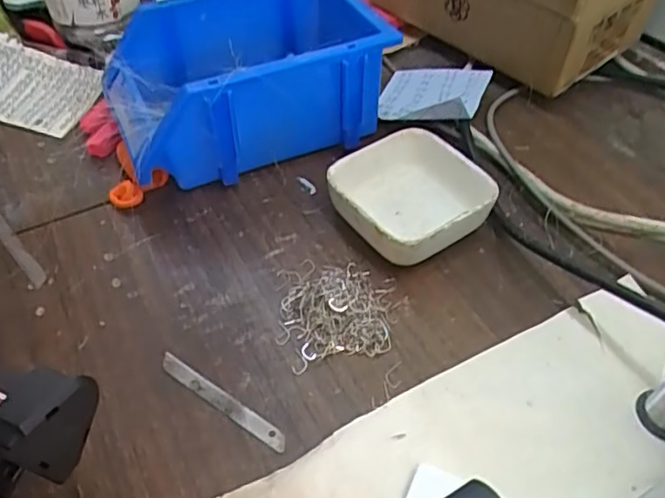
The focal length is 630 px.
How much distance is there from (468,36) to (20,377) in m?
0.412

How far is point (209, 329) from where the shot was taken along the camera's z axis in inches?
13.55

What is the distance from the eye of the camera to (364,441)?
0.294 metres

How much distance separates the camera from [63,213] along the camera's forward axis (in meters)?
0.401

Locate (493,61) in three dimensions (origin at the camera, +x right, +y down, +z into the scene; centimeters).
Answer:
(12.6, -14.7, 49.5)

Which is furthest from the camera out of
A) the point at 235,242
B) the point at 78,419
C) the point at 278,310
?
the point at 235,242

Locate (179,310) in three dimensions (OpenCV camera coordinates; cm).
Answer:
(-8.6, 3.5, 35.2)

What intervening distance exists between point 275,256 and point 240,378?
0.088 metres

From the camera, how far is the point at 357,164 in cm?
40.7

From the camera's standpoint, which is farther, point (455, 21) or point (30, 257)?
point (455, 21)

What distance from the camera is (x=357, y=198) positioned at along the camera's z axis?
0.394 metres

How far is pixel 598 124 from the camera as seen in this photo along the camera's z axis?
0.469m

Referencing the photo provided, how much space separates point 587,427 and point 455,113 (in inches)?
9.25

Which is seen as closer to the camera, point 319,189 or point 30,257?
point 30,257

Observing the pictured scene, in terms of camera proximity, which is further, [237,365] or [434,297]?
[434,297]

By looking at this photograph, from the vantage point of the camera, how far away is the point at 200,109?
0.369 m

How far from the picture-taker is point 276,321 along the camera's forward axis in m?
0.349

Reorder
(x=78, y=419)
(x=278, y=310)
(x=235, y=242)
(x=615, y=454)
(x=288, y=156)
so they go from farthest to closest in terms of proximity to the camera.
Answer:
(x=288, y=156) → (x=235, y=242) → (x=278, y=310) → (x=615, y=454) → (x=78, y=419)

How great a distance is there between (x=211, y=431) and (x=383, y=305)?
0.117 m

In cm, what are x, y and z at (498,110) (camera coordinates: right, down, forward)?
(12.7, -10.6, 48.2)

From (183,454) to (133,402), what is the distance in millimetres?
40

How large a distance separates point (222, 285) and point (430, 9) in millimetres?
299

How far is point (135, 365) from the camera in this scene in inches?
12.98
